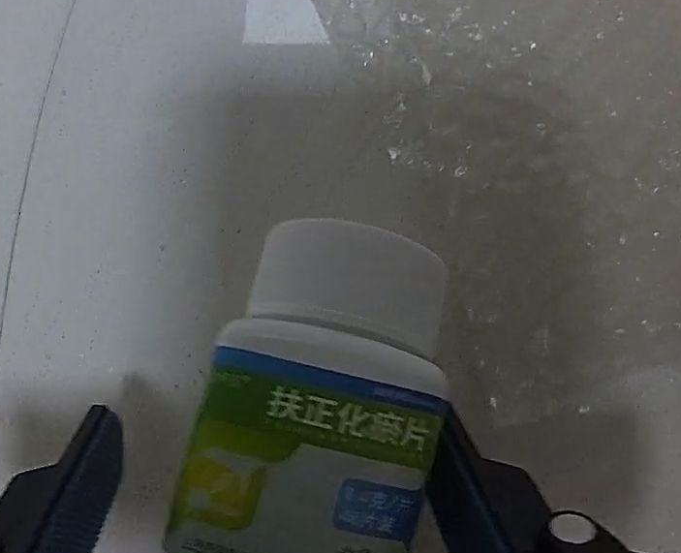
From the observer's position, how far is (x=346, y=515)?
0.087m

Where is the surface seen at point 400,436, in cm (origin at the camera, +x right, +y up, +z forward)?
(1.0, -2.5, 9.1)

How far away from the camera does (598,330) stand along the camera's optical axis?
0.451 ft

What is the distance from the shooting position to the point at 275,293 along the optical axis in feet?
0.332

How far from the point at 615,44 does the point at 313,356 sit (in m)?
0.140

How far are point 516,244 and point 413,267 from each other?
0.165ft

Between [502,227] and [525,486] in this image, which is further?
[502,227]

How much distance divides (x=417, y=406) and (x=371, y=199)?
64 mm

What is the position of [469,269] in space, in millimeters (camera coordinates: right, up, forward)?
(31, 2, 140)

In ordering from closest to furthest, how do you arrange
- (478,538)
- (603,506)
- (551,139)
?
(478,538) → (603,506) → (551,139)

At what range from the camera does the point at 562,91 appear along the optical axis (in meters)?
0.154

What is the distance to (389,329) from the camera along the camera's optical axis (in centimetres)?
9.9

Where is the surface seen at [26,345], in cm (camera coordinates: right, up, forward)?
(-7.6, -1.7, 13.1)

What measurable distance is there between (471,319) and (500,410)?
0.073 ft

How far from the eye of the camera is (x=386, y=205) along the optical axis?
0.143 metres

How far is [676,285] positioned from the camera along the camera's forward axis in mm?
141

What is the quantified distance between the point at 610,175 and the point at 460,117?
4.4 cm

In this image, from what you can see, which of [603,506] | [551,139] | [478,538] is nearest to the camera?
[478,538]

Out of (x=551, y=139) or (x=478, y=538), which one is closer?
(x=478, y=538)

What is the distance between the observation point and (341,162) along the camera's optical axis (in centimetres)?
14.6

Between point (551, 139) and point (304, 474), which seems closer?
point (304, 474)

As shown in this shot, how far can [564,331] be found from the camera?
13.7 centimetres

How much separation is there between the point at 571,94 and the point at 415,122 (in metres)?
0.048
